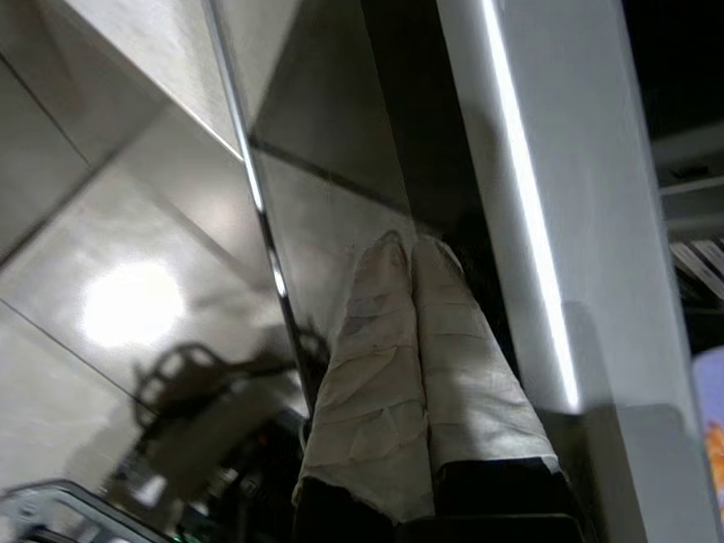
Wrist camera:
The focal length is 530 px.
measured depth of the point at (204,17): 356 mm.
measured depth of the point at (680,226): 348 mm.
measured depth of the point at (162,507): 932 mm.
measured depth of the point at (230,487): 971 mm.
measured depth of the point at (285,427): 995 mm.
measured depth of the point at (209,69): 356 mm.
